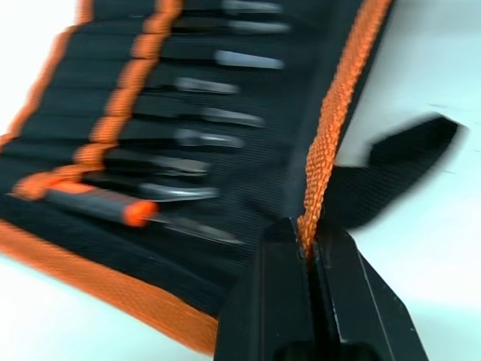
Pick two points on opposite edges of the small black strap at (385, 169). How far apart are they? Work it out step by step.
Actual size ≈ 1.8 cm
Opposite edges: (371, 146), (401, 195)
Size in the image = √((401 − 371)² + (195 − 146)²) = 57 px
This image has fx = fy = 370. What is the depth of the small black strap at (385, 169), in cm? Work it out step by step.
Depth = focal length × actual size / size in the image = 370 × 1.8 / 57 = 11.7 cm
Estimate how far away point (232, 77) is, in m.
0.15
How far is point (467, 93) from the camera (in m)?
0.12
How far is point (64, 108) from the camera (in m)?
0.18
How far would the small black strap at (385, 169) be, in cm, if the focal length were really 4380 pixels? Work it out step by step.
Depth = focal length × actual size / size in the image = 4380 × 1.8 / 57 = 138.3 cm
